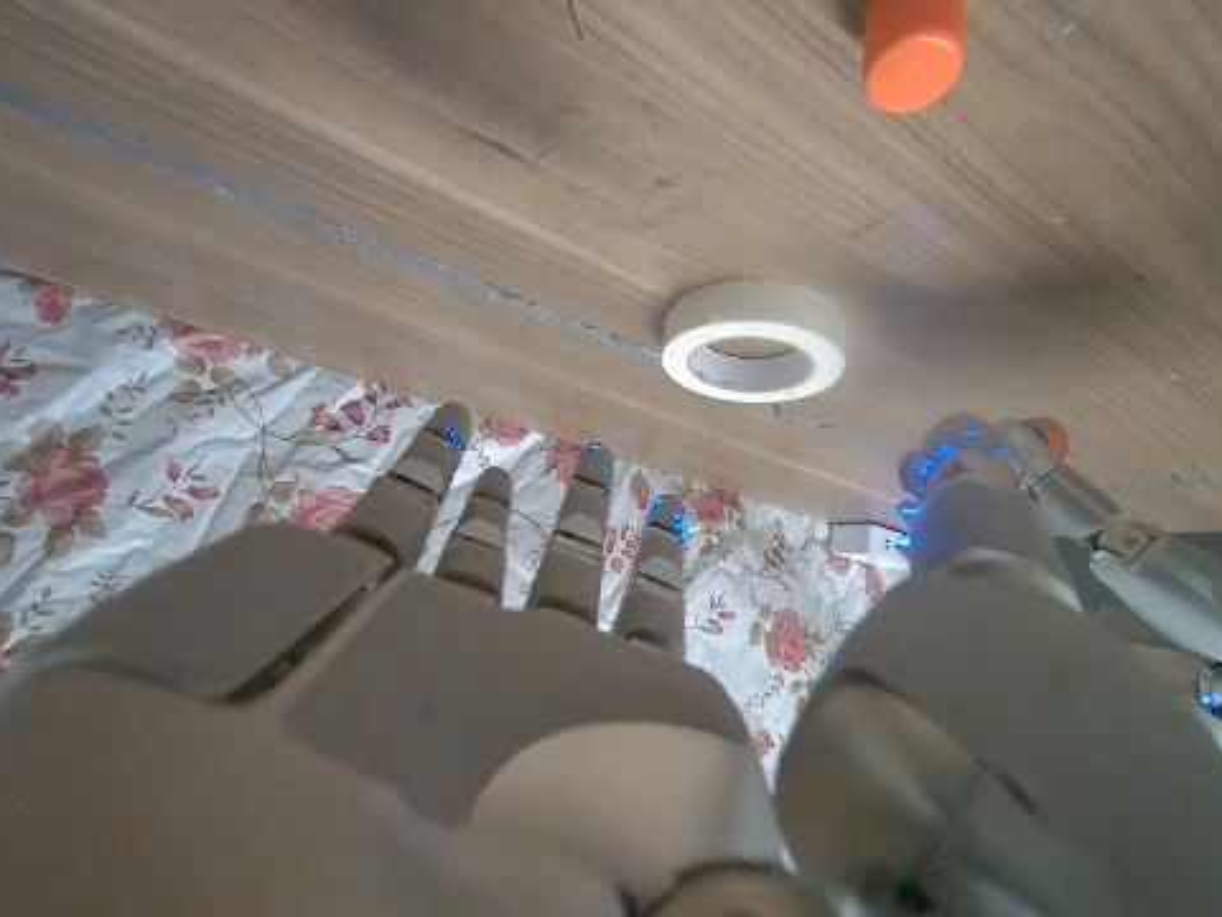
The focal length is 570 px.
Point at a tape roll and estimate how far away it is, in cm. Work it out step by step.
Position in the image: (757, 309)
Opposite edges: (665, 341), (843, 341)
Apparent size = 843 - 665 = 178 px
Actual size: about 10.1 cm
Distance from the camera = focal length * actual size / apparent size = 570 * 10.1 / 178 = 32.3 cm
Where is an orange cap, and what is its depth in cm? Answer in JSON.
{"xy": [910, 54], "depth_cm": 16.1}
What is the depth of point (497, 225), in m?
0.30
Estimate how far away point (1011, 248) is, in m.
0.26
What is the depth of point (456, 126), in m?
0.24
